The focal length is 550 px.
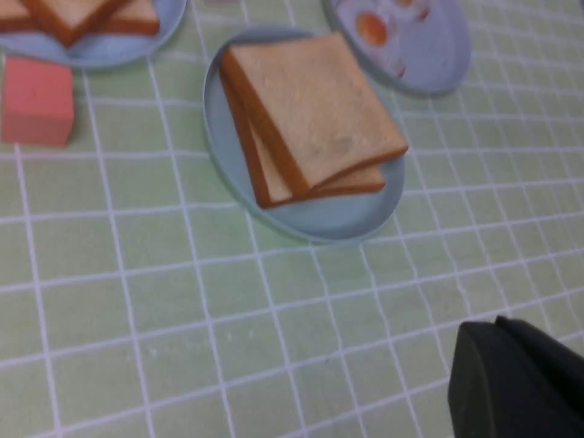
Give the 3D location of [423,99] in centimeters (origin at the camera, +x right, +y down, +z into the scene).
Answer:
(13.2, -12.0, 55.9)

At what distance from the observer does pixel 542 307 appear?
531 mm

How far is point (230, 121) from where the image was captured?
1.370ft

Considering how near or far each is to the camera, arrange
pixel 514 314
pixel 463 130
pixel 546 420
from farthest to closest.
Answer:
pixel 463 130 → pixel 514 314 → pixel 546 420

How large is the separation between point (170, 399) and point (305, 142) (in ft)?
0.63

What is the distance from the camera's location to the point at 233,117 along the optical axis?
1.373ft

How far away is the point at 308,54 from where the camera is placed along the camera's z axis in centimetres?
42.8

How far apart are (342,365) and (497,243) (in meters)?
0.23

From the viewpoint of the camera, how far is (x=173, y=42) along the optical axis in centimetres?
41.9

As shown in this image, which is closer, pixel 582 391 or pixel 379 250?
pixel 582 391

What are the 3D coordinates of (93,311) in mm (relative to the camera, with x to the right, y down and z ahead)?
(-115, 53, 315)

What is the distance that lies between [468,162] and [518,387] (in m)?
0.50

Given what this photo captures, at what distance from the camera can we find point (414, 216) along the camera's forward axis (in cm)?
48.9

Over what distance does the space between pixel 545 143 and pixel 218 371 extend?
49.4 cm

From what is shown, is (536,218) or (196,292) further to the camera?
(536,218)

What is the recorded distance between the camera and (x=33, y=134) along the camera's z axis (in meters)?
0.32

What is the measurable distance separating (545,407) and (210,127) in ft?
1.15

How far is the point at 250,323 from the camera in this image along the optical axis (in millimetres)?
365

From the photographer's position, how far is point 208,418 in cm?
32.6

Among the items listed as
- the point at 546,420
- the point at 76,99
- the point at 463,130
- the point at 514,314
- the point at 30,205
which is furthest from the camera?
the point at 463,130

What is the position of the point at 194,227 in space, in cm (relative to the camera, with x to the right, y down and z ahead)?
(-6.6, 0.6, 37.0)

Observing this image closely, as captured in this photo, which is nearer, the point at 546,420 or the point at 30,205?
the point at 546,420

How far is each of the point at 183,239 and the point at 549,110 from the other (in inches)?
20.44
